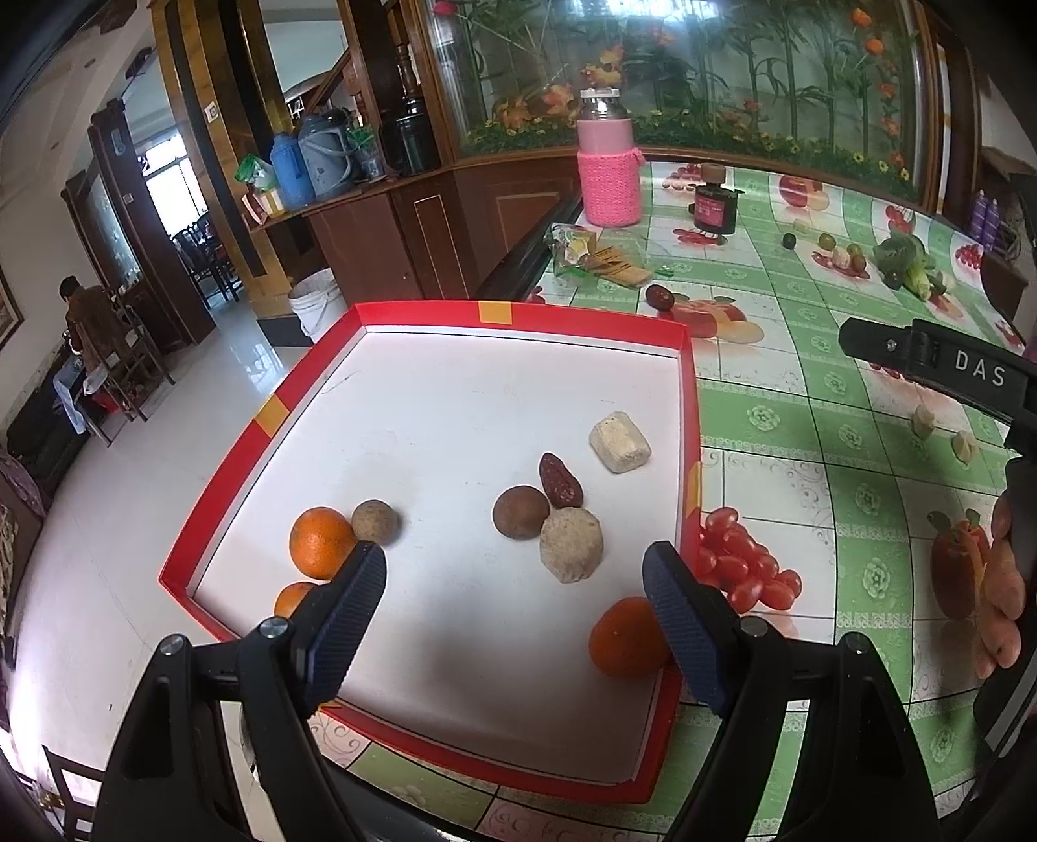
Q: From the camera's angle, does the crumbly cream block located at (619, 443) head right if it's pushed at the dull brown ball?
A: No
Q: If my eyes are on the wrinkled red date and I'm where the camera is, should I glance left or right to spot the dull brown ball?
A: Left
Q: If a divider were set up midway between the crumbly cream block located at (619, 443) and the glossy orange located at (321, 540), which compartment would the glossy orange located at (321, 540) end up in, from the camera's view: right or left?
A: Left
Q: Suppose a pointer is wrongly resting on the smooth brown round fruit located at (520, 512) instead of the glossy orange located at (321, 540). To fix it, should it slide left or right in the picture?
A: Left
